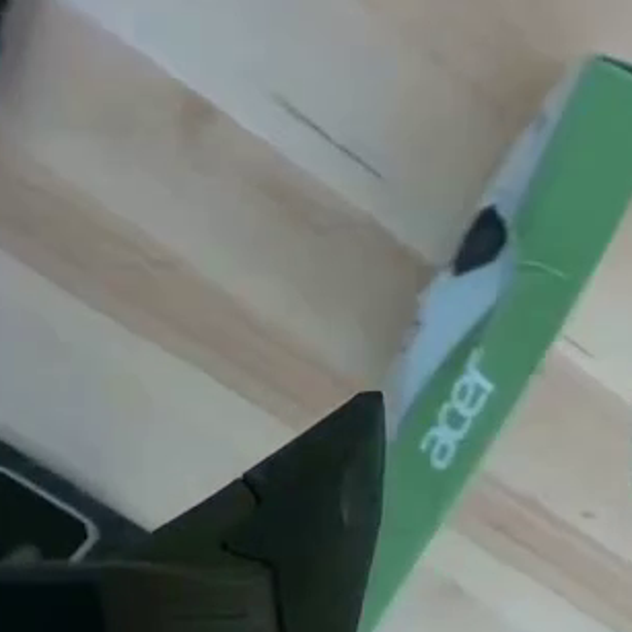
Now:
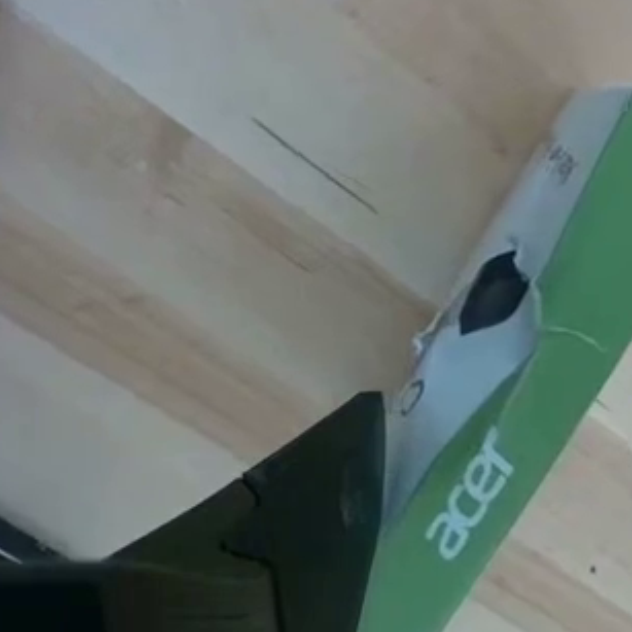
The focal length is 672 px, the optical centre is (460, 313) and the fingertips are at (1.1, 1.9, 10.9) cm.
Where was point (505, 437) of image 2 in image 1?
[486, 358]
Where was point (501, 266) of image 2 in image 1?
[486, 217]
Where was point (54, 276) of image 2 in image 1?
[91, 242]
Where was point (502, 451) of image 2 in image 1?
[483, 371]
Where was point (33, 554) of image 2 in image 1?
[73, 497]
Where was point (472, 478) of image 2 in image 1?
[458, 396]
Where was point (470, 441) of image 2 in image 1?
[456, 364]
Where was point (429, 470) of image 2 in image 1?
[422, 392]
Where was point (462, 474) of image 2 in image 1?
[449, 392]
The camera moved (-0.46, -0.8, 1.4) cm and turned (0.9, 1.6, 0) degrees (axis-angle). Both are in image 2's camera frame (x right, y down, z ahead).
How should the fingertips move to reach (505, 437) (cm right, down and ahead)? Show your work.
In image 1: (486, 358)
Lens distortion: small
With the camera's turn undone = (486, 358) rotated by (-0.9, -1.6, 0) degrees = (467, 369)
Disparity in y = 369 - 437 = -68 px
Pixels from centre = 369 - 313 = 56 px
Depth = (focal length * move down - pixels from centre * move ahead) / disparity = (672 * (-0.8) - 56 * 1.4) / (-68) = (-537.6 - 78.4) / (-68) = -616 / (-68) = 9.1 cm
Right of the camera = (x - centre x) * depth / focal length = (505 - 460) * 9.1 / 672 = 0.6 cm
Down from the camera = (y - centre y) * depth / focal length = (437 - 313) * 9.1 / 672 = 1.7 cm
From the fingertips = (right, down, depth) - fingertips = (0.6, 1.7, 9.1) - (1.1, 1.9, 10.9) = (-0.5, -0.2, -1.8) cm
If I closed now, would that point be between the fingertips? yes
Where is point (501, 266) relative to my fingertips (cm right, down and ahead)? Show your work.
In image 1: (486, 217)
Lens distortion: small
With the camera's turn undone = (486, 217) rotated by (-0.9, -1.6, 0) degrees = (467, 228)
Disparity in y = 228 - 266 = -38 px
Pixels from centre = 228 - 313 = -85 px
Depth = (focal length * move down - pixels from centre * move ahead) / disparity = (672 * (-0.8) - (-85) * 1.4) / (-38) = (-537.6 - (-119)) / (-38) = -418.6 / (-38) = 11.0 cm
Right of the camera = (x - centre x) * depth / focal length = (501 - 460) * 11.0 / 672 = 0.7 cm
Down from the camera = (y - centre y) * depth / focal length = (266 - 313) * 11.0 / 672 = -0.8 cm
From the fingertips = (right, down, depth) - fingertips = (0.7, -0.8, 11.0) - (1.1, 1.9, 10.9) = (-0.4, -2.7, 0.1) cm
If I closed now, would that point be between the fingertips? no
